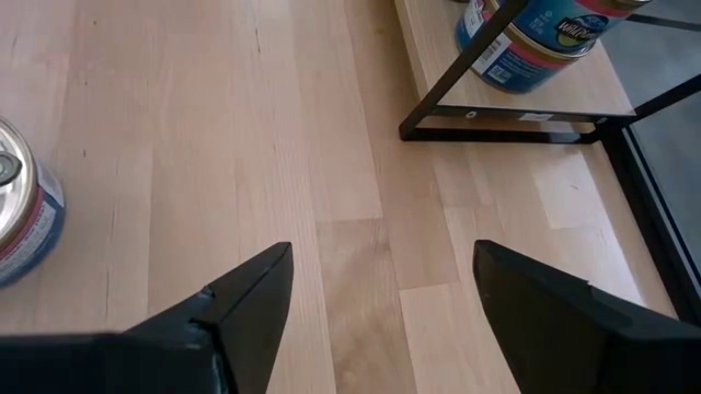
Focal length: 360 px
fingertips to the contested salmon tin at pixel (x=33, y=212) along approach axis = 4 centimeters
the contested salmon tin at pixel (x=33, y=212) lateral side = left
